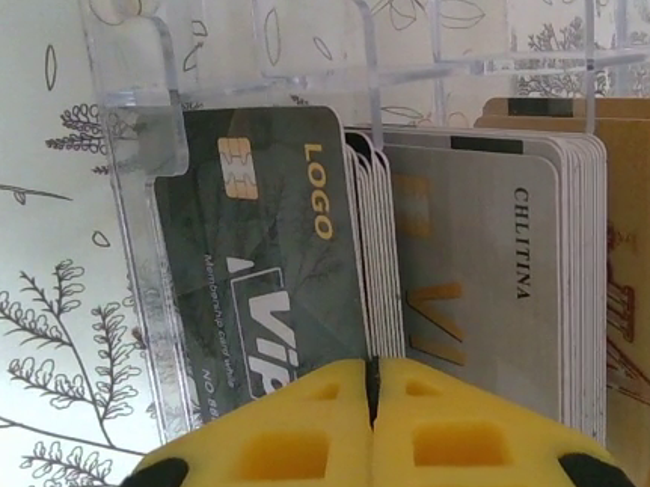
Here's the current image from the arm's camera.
To point directly at the dark card near (276, 241), which way does the arm need to shift in the wrist camera view, upward or downward?

up

How far laterally do the gripper fingers have to travel to be aligned with the dark card near (276, 241) in centimeters? Digits only. Count right as positive.

-1.6

What's the approach-axis offset to the dark card near (276, 241) from the fingertips in centimeters? Digits only.

1.5

